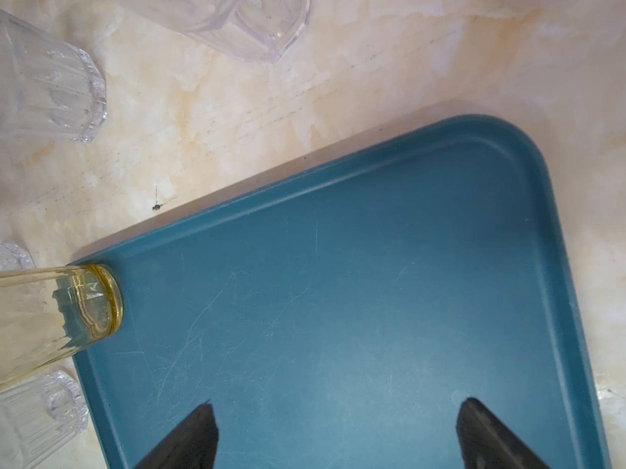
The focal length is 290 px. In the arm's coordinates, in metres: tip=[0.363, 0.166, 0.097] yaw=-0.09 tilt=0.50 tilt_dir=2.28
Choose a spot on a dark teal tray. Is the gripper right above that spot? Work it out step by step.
Dark teal tray: at (362, 295)
Spot straight below the gripper: (392, 328)
Offset right in the picture ≈ -0.019 m
Offset up in the picture ≈ 0.016 m
Picture right, in the arm's axes = (cos(yaw), sin(yaw)) = (cos(-0.09), sin(-0.09)) = (0.996, -0.090)
Picture up, in the arm's axes = (-sin(yaw), cos(yaw)) = (0.090, 0.996)
Move = offset right × picture right + offset up × picture up = -0.019 × (0.996, -0.090) + 0.016 × (0.090, 0.996) = (-0.017, 0.018) m
Goal = tip + move = (0.363, 0.166) + (-0.017, 0.018) = (0.346, 0.184) m
Length of the move = √((-0.017)² + 0.018²) = 0.025 m
Lined up (within 0.02 m)? 0.025 ≥ 0.02, so no
